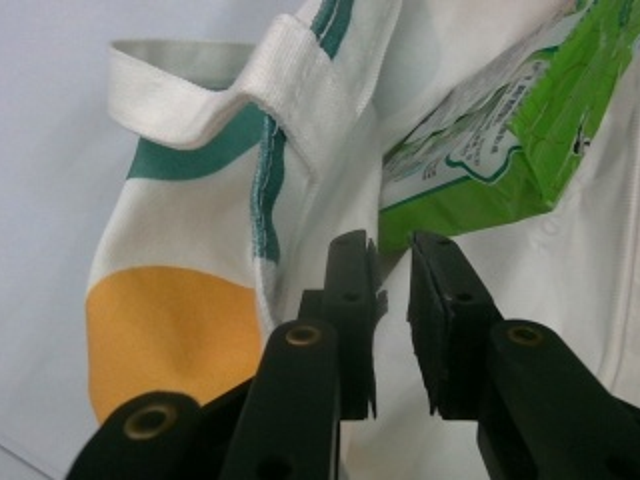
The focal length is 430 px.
(1) Does pixel (3, 75) lie beyond 100 millimetres of the camera? Return JSON.
Solution: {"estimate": true}
(2) please estimate depth for pixel (477, 279)
(Unit: millimetres) A rough figure will do. Return JSON.
Solution: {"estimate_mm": 84}
(3) Distance of pixel (27, 415) from the lens (millimetres)? A rough figure will do. Return JSON.
Solution: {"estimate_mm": 193}
(4) camera distance: pixel (119, 323) less than pixel (269, 359)? Return JSON.
Solution: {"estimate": false}
(5) what is distance of pixel (421, 39) to the camera
(Unit: millimetres) A rough figure will do. Return JSON.
Solution: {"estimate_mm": 234}
